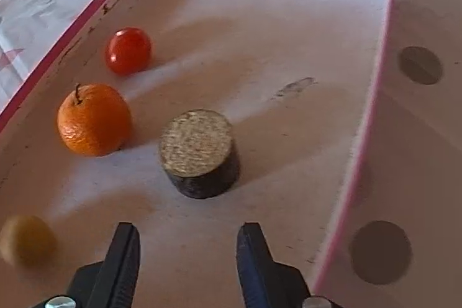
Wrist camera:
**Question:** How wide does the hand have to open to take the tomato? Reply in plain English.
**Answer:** It measures about 30 mm.

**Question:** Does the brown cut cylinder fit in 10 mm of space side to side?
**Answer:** No.

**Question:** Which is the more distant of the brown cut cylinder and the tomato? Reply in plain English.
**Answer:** The tomato lies farther out.

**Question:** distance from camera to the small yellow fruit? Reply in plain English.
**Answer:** The camera is 168 mm from the small yellow fruit.

